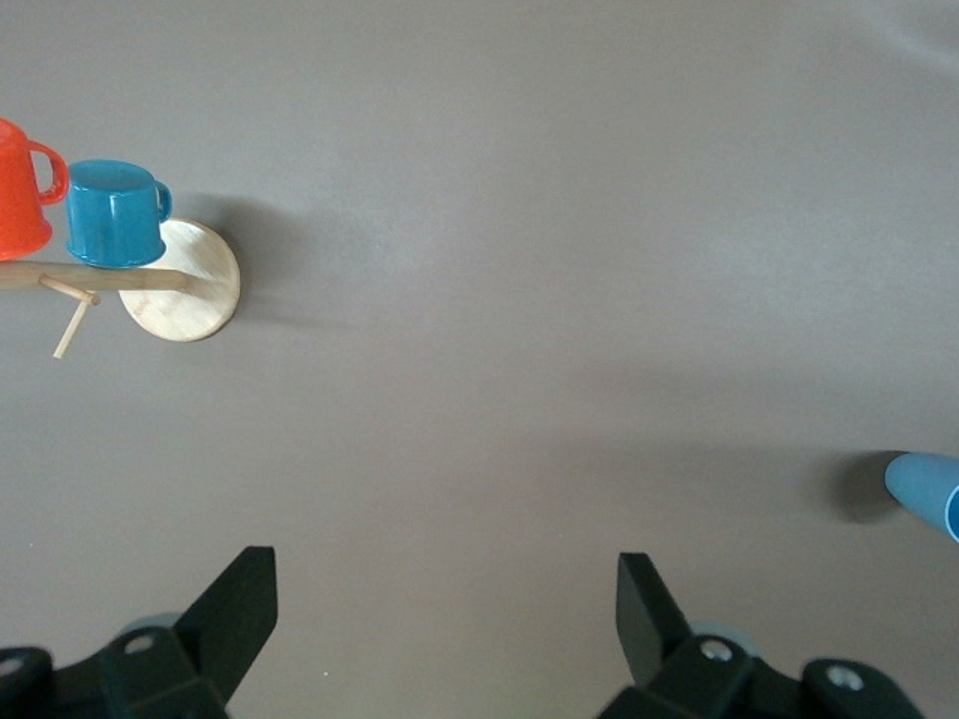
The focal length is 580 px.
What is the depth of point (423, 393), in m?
0.639
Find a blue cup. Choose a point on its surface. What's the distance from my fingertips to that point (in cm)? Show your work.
Where the fingertips would meet: at (447, 585), depth ≈ 16.4 cm
Blue cup: at (117, 205), depth ≈ 46.7 cm
Ahead = object depth − fingertip depth = 46.7 − 16.4 = 30.3 cm
Right of the fingertips ≈ -28.7 cm
Down from the fingertips ≈ -19.2 cm
Straight-line distance = √(ahead² + right² + down²) = √(30.3² + (-28.7)² + (-19.2)²) = 45.9 cm
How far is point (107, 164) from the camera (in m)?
0.481
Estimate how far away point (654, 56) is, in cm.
58.8
